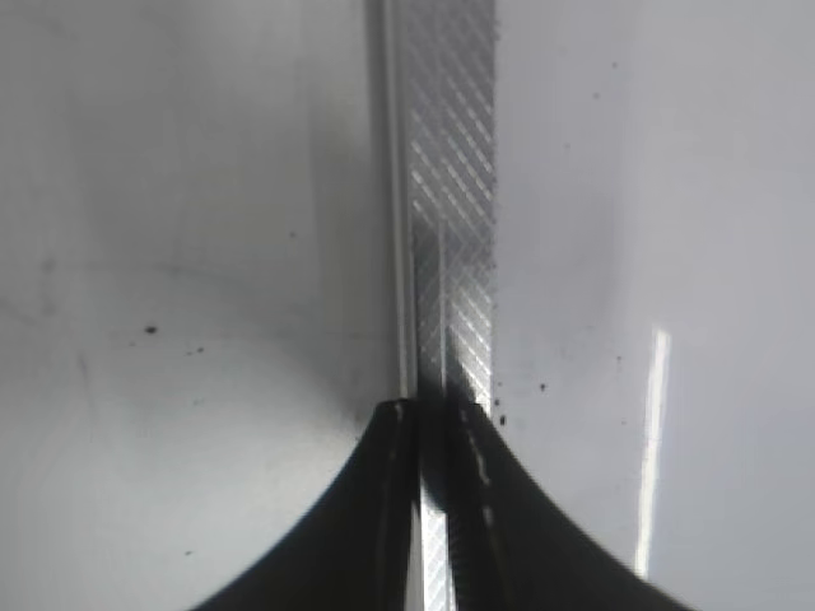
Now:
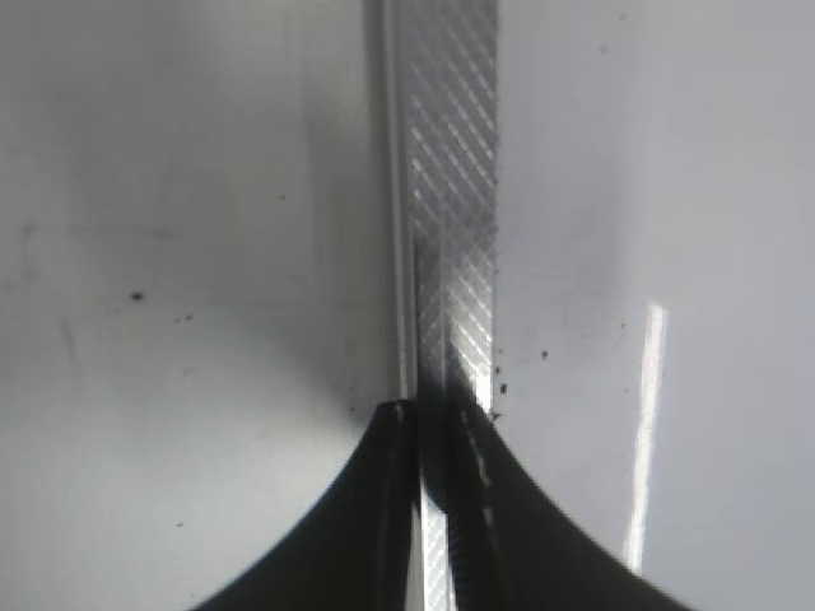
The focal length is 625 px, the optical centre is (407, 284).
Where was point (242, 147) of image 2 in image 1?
[250, 187]
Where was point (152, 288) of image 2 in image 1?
[164, 321]
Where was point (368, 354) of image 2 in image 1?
[370, 385]
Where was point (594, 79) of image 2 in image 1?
[588, 122]
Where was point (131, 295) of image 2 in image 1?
[145, 329]
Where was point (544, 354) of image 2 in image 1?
[542, 387]
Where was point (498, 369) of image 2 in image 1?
[497, 401]
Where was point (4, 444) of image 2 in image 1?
[16, 473]
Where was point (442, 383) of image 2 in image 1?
moved
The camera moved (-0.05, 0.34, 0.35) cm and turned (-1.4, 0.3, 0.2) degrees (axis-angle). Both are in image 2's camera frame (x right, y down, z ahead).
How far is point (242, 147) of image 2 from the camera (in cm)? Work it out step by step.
In image 1: (250, 187)
Lens distortion: small
With the camera's turn undone = (250, 187) rotated by (1.4, -0.3, -0.2) degrees = (245, 172)
Parallax in y = 172 - 147 = 25 px
Pixels from centre = 172 - 284 = -112 px
Depth = (focal length * move down - pixels from centre * move ahead) / parallax = (625 * 0.34 - (-112) * 0.35) / 25 = (212.5 - (-39.2)) / 25 = 251.7 / 25 = 10.1 cm
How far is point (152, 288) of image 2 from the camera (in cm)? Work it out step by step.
In image 1: (164, 321)
Lens distortion: small
With the camera's turn undone = (164, 321) rotated by (1.4, -0.3, -0.2) degrees = (161, 307)
Parallax in y = 307 - 288 = 19 px
Pixels from centre = 307 - 284 = 23 px
Depth = (focal length * move down - pixels from centre * move ahead) / parallax = (625 * 0.34 - 23 * 0.35) / 19 = (212.5 - 8.05) / 19 = 204.45 / 19 = 10.8 cm
